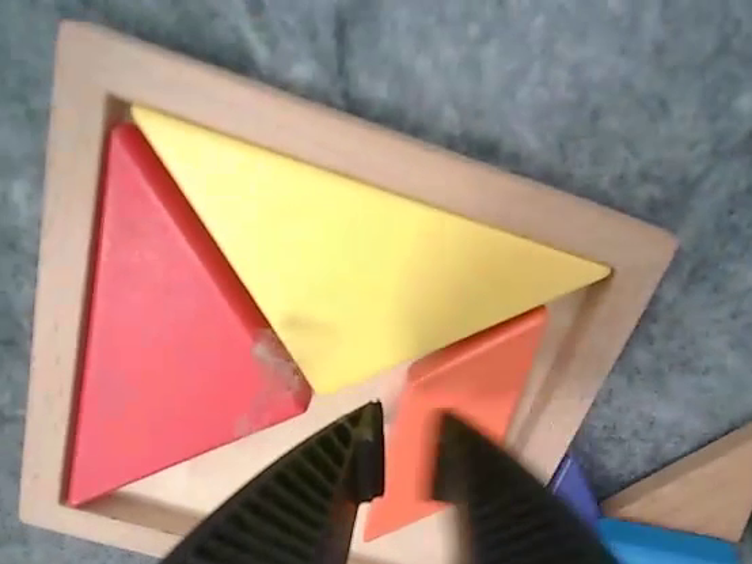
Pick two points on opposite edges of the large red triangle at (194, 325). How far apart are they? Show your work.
True size ≈ 4.1 cm
Endpoints: (88, 313), (273, 335)
Size in the image = √((273 − 88)² + (335 − 313)²) = 186 px
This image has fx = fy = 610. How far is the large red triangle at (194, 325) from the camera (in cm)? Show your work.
Distance = focal length × true size / size in the image = 610 × 4.1 / 186 = 13.4 cm
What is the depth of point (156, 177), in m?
0.123
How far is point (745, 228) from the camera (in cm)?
13.1
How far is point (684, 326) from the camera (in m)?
0.141
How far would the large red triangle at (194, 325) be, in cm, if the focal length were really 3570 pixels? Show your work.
Distance = focal length × true size / size in the image = 3570 × 4.1 / 186 = 78.7 cm
